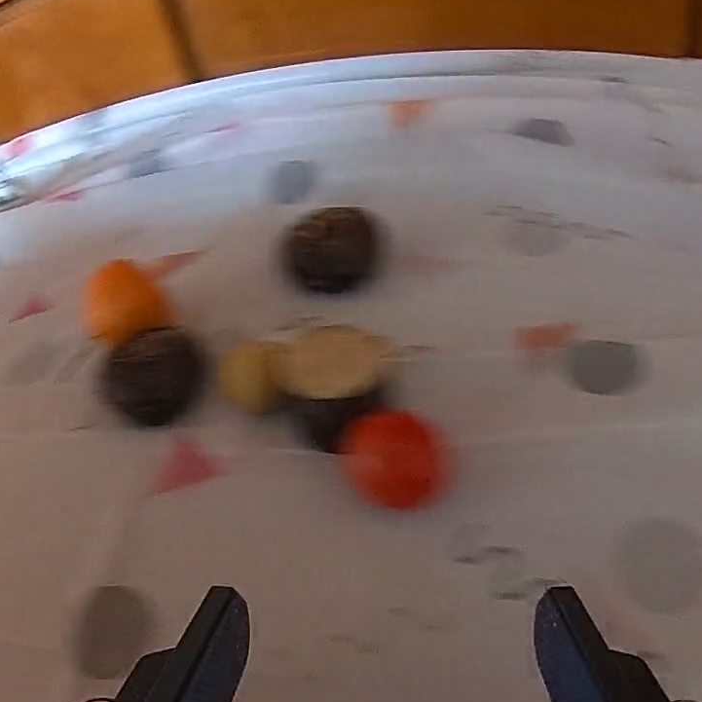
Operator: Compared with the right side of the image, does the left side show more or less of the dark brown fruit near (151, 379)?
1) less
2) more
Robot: 2
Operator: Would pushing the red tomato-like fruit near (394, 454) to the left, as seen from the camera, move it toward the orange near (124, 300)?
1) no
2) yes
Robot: 2
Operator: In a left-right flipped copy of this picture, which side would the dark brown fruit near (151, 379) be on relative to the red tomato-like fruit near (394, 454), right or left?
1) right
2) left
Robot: 1
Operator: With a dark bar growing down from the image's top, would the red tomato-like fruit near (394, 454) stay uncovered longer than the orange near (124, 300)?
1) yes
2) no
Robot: 1
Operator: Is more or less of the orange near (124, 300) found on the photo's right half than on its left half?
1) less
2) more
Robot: 1
